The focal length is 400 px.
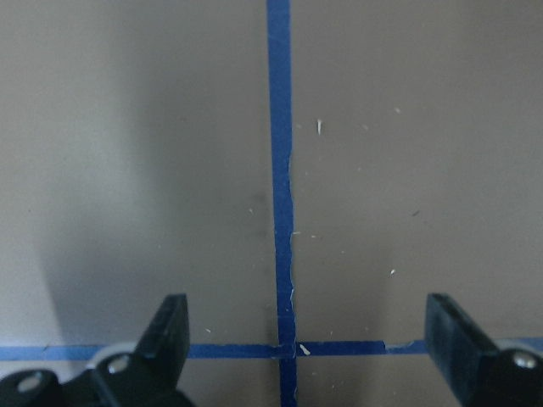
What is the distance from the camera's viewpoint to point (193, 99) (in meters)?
0.183

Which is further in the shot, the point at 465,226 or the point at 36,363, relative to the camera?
the point at 36,363

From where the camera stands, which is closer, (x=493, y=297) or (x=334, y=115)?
(x=334, y=115)

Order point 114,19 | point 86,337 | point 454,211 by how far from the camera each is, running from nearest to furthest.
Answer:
point 114,19, point 454,211, point 86,337

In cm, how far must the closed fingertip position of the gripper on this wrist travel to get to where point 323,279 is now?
5.4

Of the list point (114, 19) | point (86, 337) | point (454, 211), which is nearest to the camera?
point (114, 19)

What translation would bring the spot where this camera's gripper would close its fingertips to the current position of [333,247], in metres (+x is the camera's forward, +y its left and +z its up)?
(0.046, -0.017, 0.016)

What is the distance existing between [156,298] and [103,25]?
13.8 cm

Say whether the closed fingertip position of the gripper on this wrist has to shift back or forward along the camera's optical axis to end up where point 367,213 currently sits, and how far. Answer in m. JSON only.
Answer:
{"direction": "forward", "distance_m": 0.039}

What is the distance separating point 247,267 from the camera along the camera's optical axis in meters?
0.210

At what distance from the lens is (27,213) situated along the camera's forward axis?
0.204 meters

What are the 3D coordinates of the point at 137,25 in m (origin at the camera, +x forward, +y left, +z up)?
(0.173, 0.062, 0.077)

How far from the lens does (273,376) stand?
23.3cm

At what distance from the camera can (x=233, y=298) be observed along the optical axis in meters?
0.217

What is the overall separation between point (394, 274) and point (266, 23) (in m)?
0.138

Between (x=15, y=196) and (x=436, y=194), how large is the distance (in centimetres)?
21.1

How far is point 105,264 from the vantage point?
0.696 feet

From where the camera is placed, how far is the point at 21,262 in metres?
0.213

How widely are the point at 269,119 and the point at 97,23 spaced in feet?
0.282

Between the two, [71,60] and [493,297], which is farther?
[493,297]

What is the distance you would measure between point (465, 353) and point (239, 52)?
5.69 inches

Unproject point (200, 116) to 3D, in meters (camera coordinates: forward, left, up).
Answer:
(0.185, 0.036, 0.040)

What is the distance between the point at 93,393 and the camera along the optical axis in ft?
0.298

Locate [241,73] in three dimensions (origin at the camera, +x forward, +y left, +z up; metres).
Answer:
(0.178, 0.017, 0.058)

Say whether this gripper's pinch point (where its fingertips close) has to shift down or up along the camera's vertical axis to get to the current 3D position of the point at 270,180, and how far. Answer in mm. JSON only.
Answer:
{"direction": "up", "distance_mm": 50}

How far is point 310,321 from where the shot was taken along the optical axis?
0.722ft

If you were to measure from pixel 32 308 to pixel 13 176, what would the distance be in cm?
7.7
